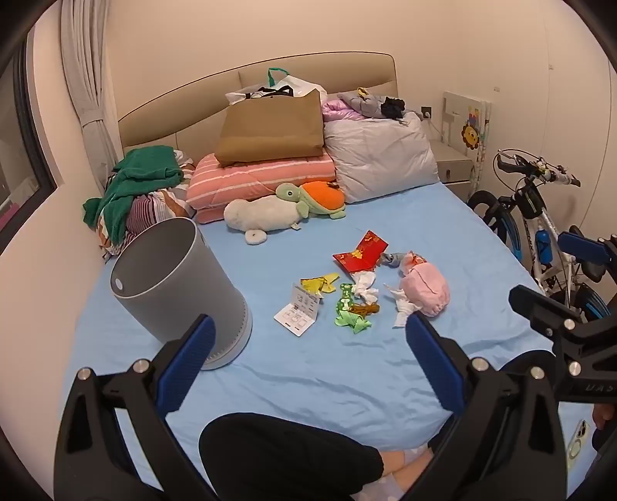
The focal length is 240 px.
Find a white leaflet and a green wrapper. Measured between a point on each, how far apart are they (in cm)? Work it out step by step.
White leaflet: pixel (299, 314), depth ≈ 58.1 cm
Green wrapper: pixel (347, 316), depth ≈ 53.6 cm
Gap across the image ≈ 11.6 cm
Depth gap = 58.1 − 53.6 = 4.5 cm
Straight-line distance = √(gap across the image² + depth gap²) = √(11.6² + 4.5²) = 12.4 cm
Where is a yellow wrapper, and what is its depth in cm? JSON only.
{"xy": [319, 285], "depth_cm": 61.5}
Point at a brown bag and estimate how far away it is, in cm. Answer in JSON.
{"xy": [269, 130], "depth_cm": 80.9}
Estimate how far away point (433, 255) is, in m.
0.661
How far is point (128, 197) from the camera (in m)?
0.781
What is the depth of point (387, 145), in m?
0.801
